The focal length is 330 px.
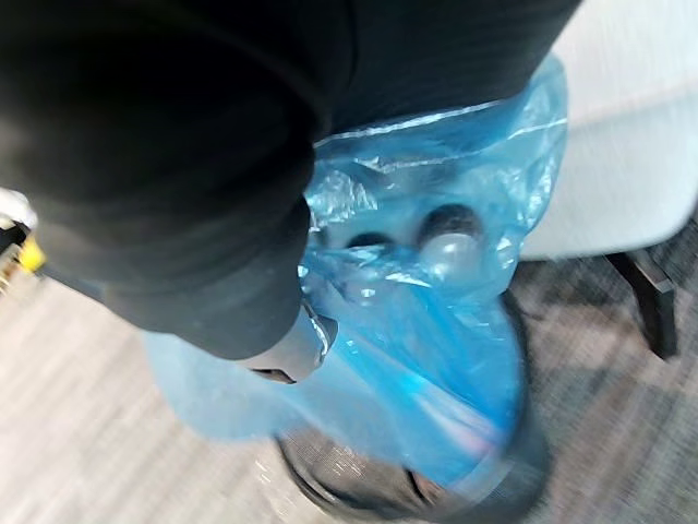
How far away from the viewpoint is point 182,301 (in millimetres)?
69

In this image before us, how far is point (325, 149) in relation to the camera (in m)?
0.140

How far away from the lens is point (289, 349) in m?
0.100

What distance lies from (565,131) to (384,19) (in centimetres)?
15.1

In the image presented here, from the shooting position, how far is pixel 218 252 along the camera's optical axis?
62 millimetres

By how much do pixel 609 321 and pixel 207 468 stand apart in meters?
0.657

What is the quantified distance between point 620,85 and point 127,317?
0.862 ft

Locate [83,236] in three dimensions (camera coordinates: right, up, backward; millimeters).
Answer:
(-41, 7, -53)

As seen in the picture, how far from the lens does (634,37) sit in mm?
167

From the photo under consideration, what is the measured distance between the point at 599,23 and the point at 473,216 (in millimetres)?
144

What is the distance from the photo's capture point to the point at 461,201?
11.8 centimetres

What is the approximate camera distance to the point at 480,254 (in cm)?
14.9

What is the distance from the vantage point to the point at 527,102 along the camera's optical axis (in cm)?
12.9

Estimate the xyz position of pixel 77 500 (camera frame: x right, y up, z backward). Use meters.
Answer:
(-0.609, -0.520, -0.756)

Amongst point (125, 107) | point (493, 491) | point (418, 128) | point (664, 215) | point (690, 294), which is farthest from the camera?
point (690, 294)

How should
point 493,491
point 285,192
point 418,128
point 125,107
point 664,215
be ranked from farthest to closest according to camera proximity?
point 664,215, point 493,491, point 418,128, point 285,192, point 125,107

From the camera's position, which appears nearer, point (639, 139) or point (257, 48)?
point (257, 48)

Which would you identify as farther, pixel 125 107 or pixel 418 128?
pixel 418 128

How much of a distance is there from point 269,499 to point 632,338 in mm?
511

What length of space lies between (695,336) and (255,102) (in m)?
0.482

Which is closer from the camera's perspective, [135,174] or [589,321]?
[135,174]

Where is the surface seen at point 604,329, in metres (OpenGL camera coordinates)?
(0.309, -0.061, -0.382)

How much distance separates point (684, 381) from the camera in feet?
1.047
